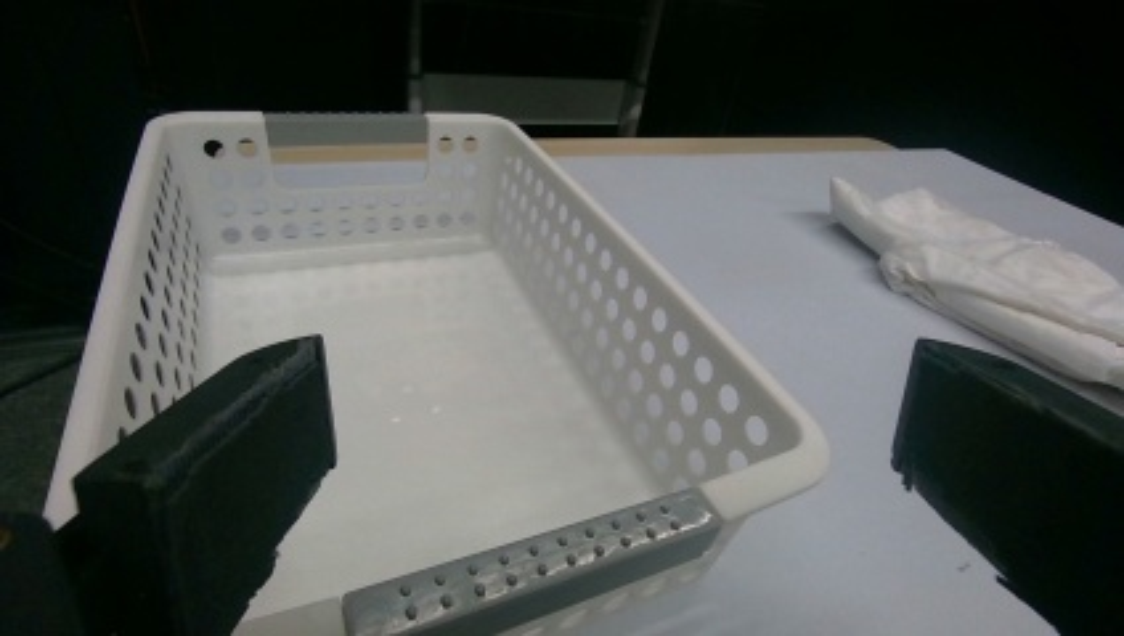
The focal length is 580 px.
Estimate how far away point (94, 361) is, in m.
0.143
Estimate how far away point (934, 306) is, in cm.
37.6
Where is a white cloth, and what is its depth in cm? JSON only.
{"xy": [1013, 284], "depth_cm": 35.5}
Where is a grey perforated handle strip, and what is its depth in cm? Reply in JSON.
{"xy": [295, 128], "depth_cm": 28.4}
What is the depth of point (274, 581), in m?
0.181
